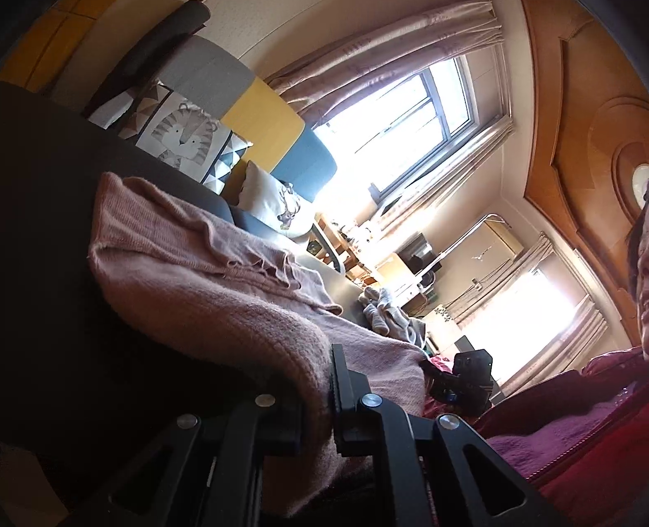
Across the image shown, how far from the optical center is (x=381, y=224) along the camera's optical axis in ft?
7.187

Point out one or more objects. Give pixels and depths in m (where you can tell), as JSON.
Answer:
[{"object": "bright window", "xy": [405, 126]}, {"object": "sofa", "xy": [257, 114], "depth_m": 0.957}]

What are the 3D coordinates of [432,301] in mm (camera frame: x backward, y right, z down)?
(-3370, 1545, 529)

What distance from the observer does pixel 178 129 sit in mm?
700

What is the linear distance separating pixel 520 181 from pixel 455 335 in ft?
7.579

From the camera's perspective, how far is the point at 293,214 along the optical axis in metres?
1.217

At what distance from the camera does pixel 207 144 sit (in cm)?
80.7

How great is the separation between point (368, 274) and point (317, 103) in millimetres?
1246

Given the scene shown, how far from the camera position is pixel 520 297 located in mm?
2693

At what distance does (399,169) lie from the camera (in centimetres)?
212.8

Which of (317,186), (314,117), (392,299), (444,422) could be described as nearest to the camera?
(444,422)

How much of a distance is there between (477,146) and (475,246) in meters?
1.782

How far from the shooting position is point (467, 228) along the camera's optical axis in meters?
3.458

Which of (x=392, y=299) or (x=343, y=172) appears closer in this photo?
(x=392, y=299)

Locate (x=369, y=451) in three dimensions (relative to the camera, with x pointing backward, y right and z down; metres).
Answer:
(-0.060, 0.014, 0.056)

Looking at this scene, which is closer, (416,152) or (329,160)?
(329,160)

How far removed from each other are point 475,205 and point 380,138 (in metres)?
2.159

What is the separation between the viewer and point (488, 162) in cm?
246.9
